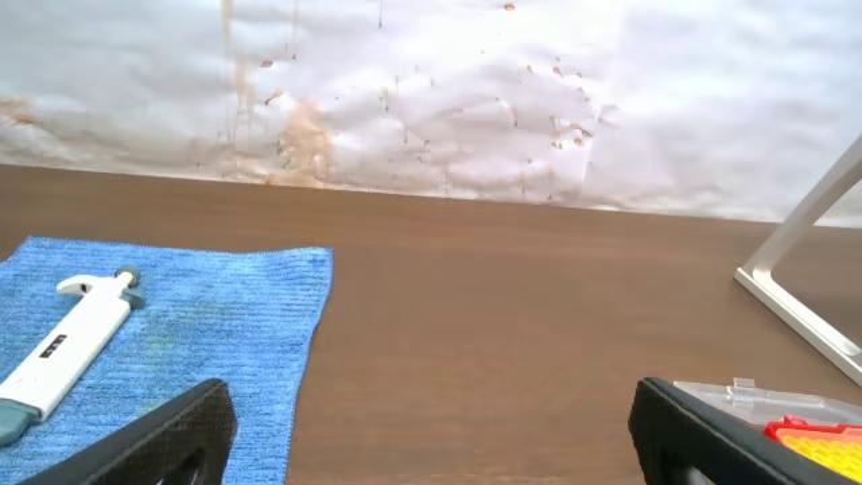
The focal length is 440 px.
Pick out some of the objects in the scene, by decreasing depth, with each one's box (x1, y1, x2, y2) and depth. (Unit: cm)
1. white metal stand: [734, 136, 862, 387]; 47.8 cm
2. blue cloth: [0, 238, 333, 485]; 35.3 cm
3. clear plastic case: [673, 377, 862, 426]; 32.4 cm
4. white pipette: [0, 267, 144, 446]; 26.3 cm
5. red and yellow box: [764, 416, 862, 482]; 23.2 cm

